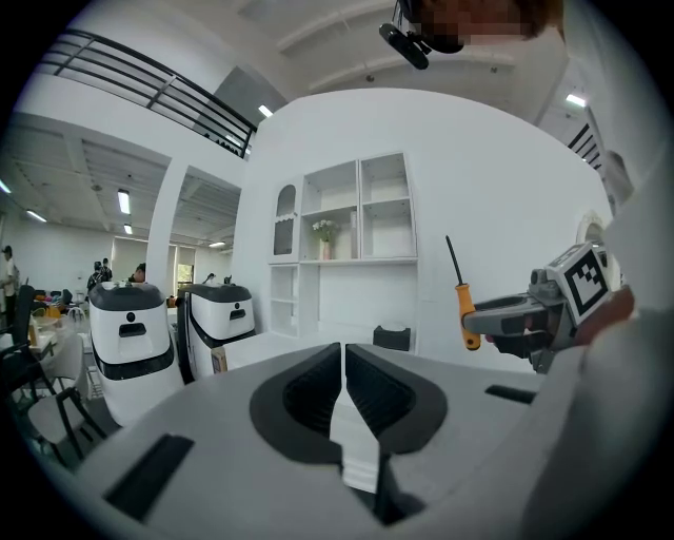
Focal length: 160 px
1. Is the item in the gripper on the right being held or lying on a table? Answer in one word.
Held
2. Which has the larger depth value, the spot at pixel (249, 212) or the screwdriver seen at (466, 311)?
the spot at pixel (249, 212)
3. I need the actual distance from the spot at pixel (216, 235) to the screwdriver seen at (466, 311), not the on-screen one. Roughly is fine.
5.9 m
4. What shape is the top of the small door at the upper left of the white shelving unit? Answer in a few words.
A rounded arch.
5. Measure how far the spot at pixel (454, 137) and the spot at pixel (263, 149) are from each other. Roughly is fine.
2.1 m
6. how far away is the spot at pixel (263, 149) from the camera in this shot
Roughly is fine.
1.7 m
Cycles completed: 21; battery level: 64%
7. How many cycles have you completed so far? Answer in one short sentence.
I have completed 21 cycles.
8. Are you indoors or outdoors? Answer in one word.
Indoors
